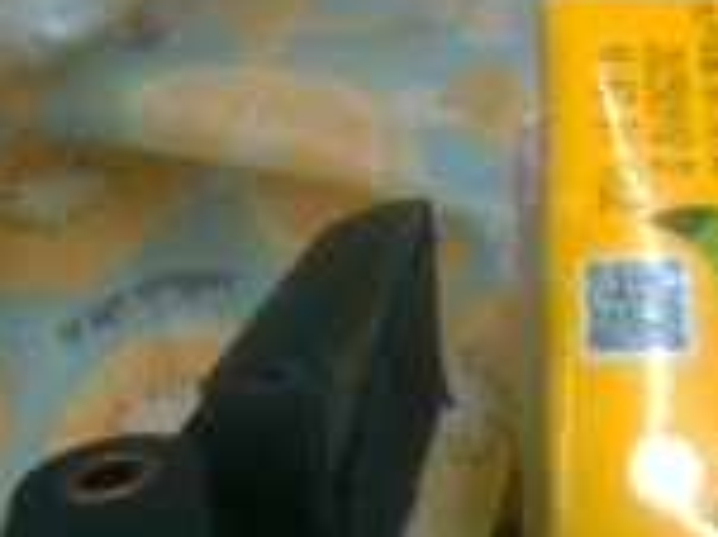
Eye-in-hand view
Pixel [449, 406] sits 0.152 m from the camera.
Ranking pixel [553, 297] and pixel [102, 235] by depth, the farther comes out as pixel [102, 235].
The extra depth of pixel [406, 2] over pixel [273, 520] is 0.132 m.
The distance from the camera to pixel [468, 477] comes out to 0.147 m.
Measured point to point, pixel [553, 297] and pixel [406, 2] are 0.125 m apart.
The image puts pixel [339, 201] at a depth of 0.211 m.
